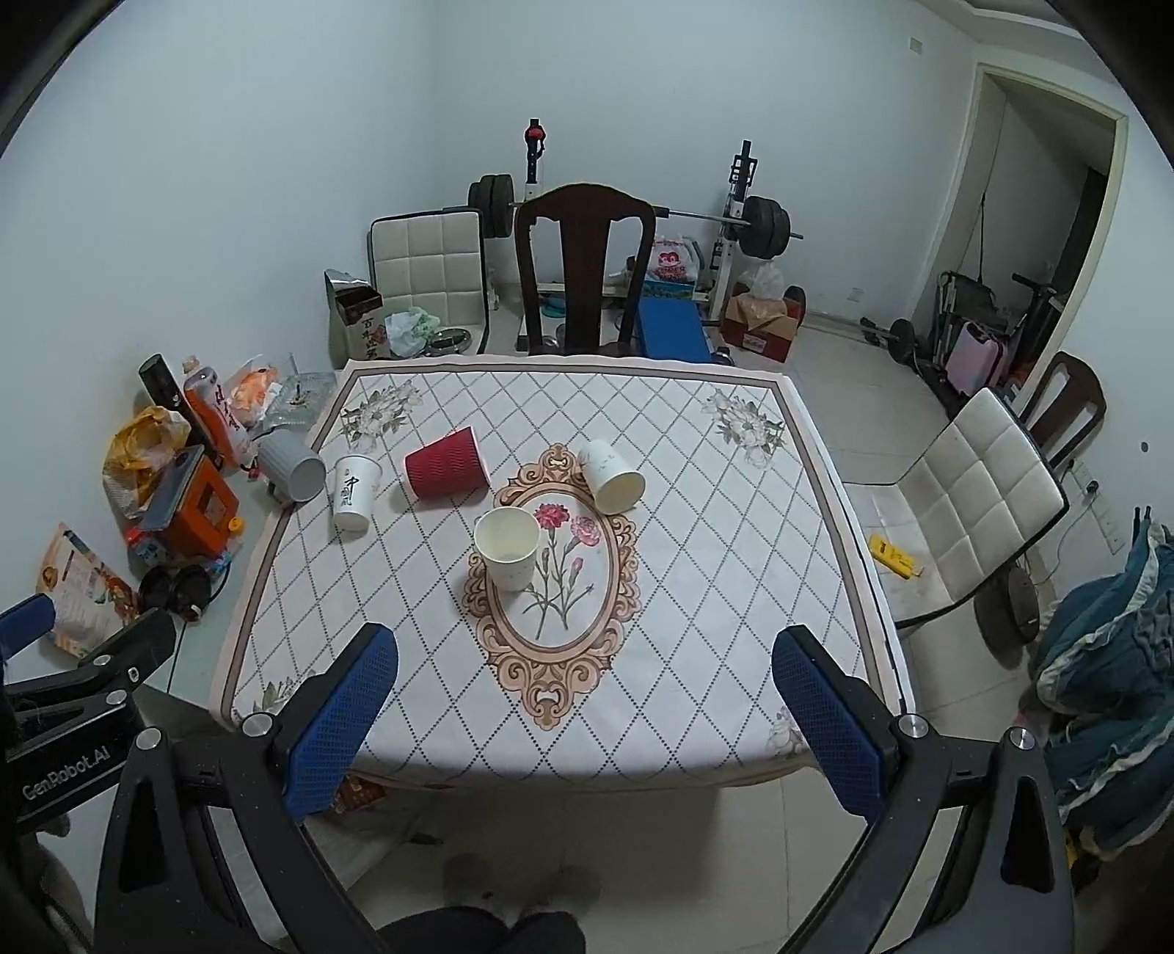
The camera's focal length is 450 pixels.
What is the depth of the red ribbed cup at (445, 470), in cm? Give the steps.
Real size ≈ 8.1 cm
Opposite edges: (435, 441), (455, 496)
Size in pixels = √((455 − 435)² + (496 − 441)²) = 59 px
Distance = focal length × real size / size in pixels = 450 × 8.1 / 59 = 61.8 cm
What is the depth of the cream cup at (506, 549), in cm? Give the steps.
Real size ≈ 6.9 cm
Opposite edges: (475, 544), (536, 555)
Size in pixels = √((536 − 475)² + (555 − 544)²) = 62 px
Distance = focal length × real size / size in pixels = 450 × 6.9 / 62 = 50.1 cm
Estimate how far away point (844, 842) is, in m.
0.828
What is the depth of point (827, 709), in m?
0.081
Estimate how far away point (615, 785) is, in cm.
42.6
